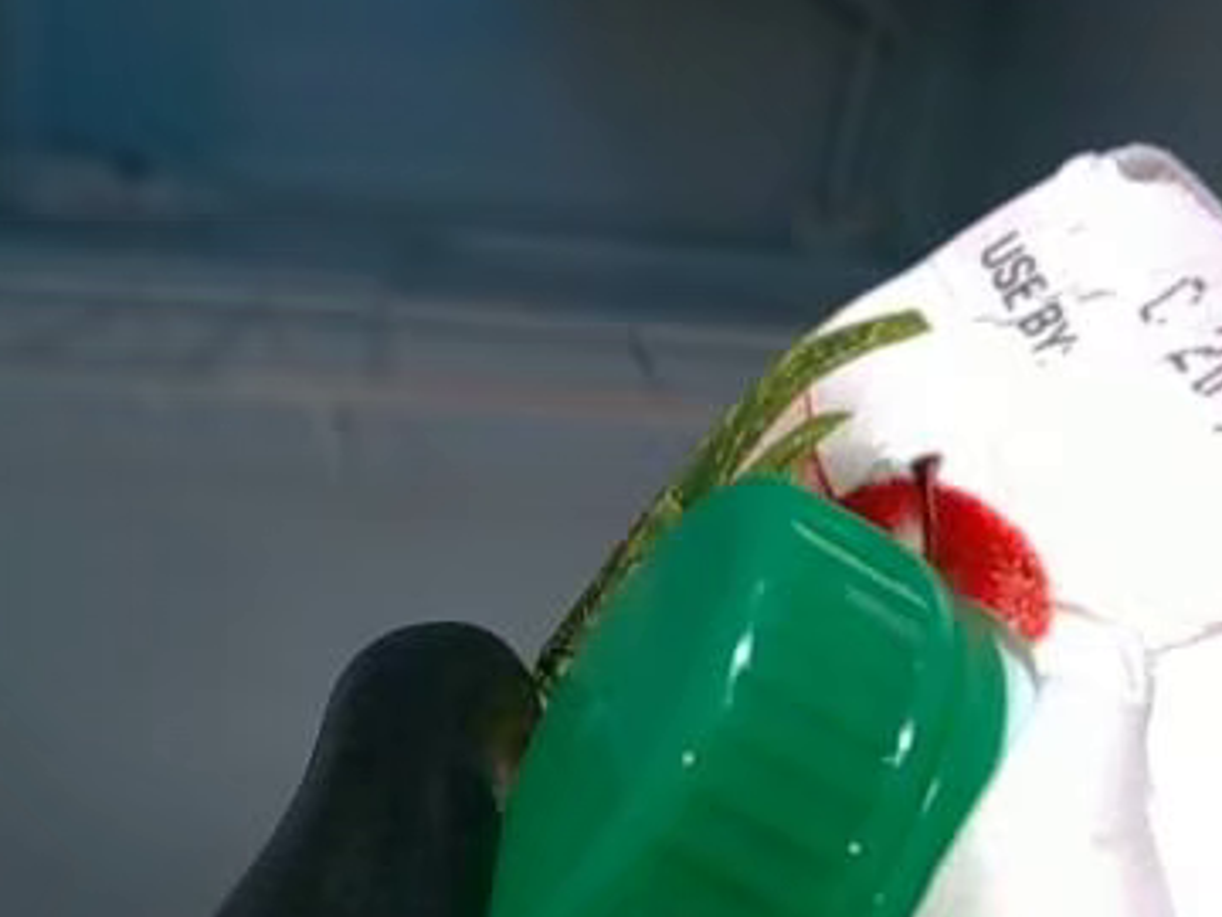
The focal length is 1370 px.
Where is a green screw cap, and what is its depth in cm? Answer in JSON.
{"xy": [765, 755], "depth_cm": 6.1}
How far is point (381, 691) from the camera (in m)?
0.08
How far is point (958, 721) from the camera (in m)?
0.06
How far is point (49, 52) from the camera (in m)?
0.44
